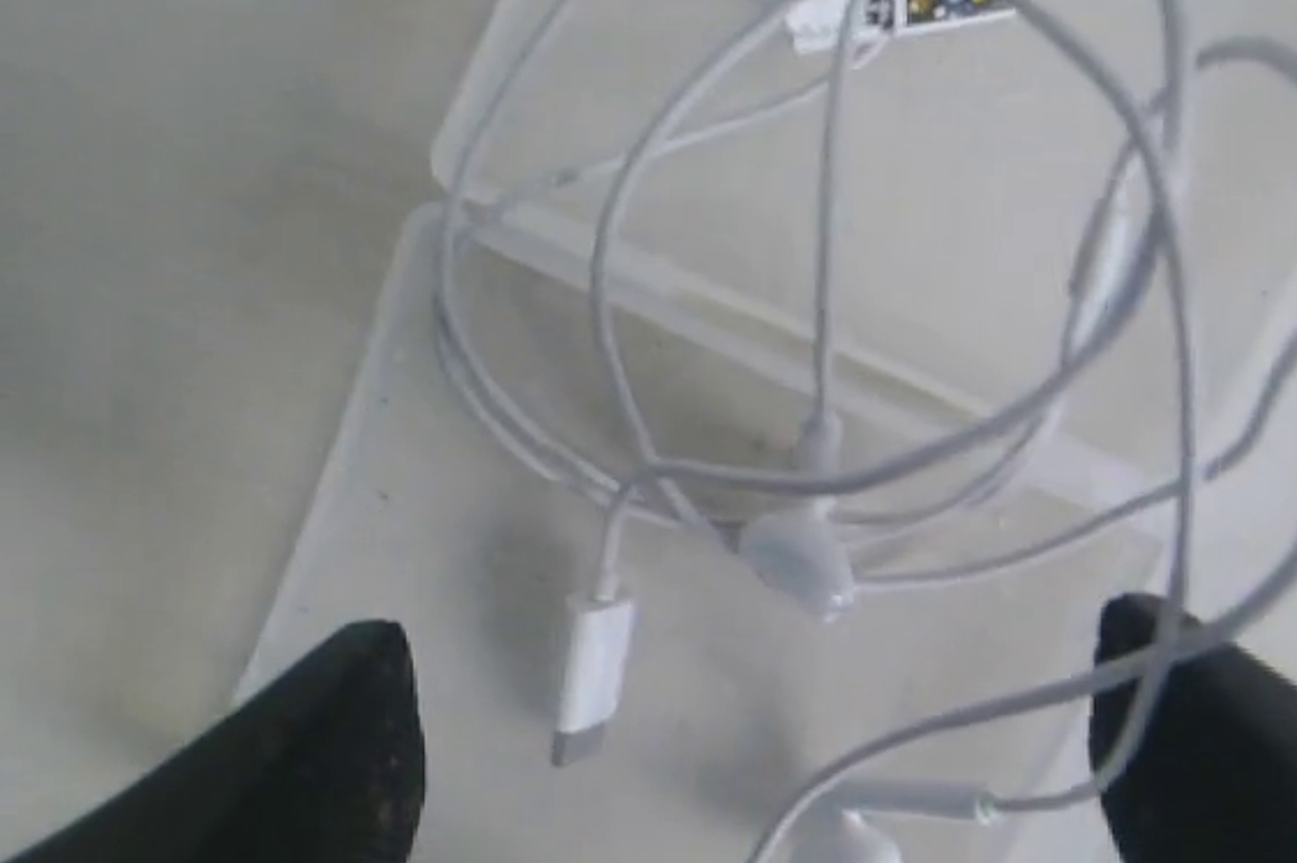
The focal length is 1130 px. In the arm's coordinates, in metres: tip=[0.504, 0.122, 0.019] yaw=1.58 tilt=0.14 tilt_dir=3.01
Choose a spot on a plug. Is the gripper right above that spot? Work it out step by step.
Plug: at (589, 679)
Where the gripper would land: (736, 562)
Offset right in the picture ≈ -0.020 m
Offset up in the picture ≈ -0.018 m
Picture right, in the arm's axes = (cos(yaw), sin(yaw)) = (cos(1.58), sin(1.58)) = (-0.009, 1.000)
Picture up, in the arm's axes = (-sin(yaw), cos(yaw)) = (-1.000, -0.009)
Move = offset right × picture right + offset up × picture up = -0.020 × (-0.009, 1.000) + (-0.018) × (-1.000, -0.009) = (0.018, -0.020) m
Target = tip + move = (0.504, 0.122) + (0.018, -0.020) = (0.522, 0.102) m
Length of the move = √(0.018² + (-0.020)²) = 0.027 m
Lined up (within 0.02 m)? 0.027 ≥ 0.02, so no
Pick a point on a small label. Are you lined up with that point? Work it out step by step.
Small label: at (924, 3)
Where the gripper would land: (736, 562)
Offset right in the picture ≈ 0.022 m
Offset up in the picture ≈ 0.074 m
Picture right, in the arm's axes = (cos(yaw), sin(yaw)) = (cos(1.58), sin(1.58)) = (-0.009, 1.000)
Picture up, in the arm's axes = (-sin(yaw), cos(yaw)) = (-1.000, -0.009)
Move = offset right × picture right + offset up × picture up = 0.022 × (-0.009, 1.000) + 0.074 × (-1.000, -0.009) = (-0.074, 0.021) m
Target = tip + move = (0.504, 0.122) + (-0.074, 0.021) = (0.430, 0.143) m
Length of the move = √((-0.074)² + 0.021²) = 0.077 m
Lined up (within 0.02 m)? 0.077 ≥ 0.02, so no
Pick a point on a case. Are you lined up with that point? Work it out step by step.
Case: at (372, 559)
Where the gripper would land: (736, 562)
Offset right in the picture ≈ -0.050 m
Offset up in the picture ≈ -0.001 m
Picture right, in the arm's axes = (cos(yaw), sin(yaw)) = (cos(1.58), sin(1.58)) = (-0.009, 1.000)
Picture up, in the arm's axes = (-sin(yaw), cos(yaw)) = (-1.000, -0.009)
Move = offset right × picture right + offset up × picture up = -0.050 × (-0.009, 1.000) + (-0.001) × (-1.000, -0.009) = (0.001, -0.050) m
Target = tip + move = (0.504, 0.122) + (0.001, -0.050) = (0.505, 0.072) m
Length of the move = √(0.001² + (-0.050)²) = 0.050 m
Lined up (within 0.02 m)? 0.050 ≥ 0.02, so no
